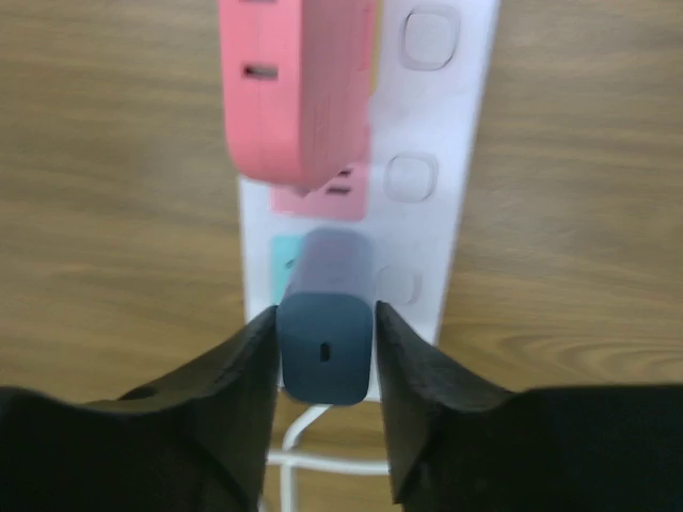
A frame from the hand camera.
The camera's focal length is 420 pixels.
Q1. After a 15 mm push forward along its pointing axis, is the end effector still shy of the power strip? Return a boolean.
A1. true

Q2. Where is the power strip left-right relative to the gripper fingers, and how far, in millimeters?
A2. 24 to the right

